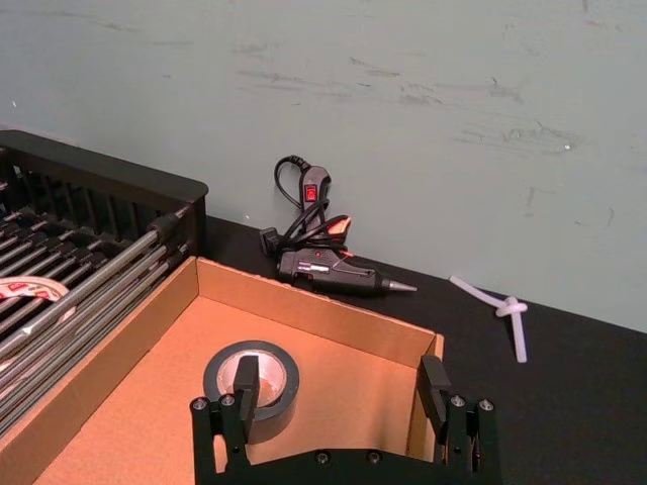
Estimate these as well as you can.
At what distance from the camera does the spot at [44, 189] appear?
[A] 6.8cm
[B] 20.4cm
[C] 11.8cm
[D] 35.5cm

[D]

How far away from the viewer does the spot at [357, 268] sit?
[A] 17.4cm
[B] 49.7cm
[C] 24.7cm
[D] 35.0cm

[D]

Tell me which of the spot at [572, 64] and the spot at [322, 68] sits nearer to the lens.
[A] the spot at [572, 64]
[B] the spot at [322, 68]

[A]

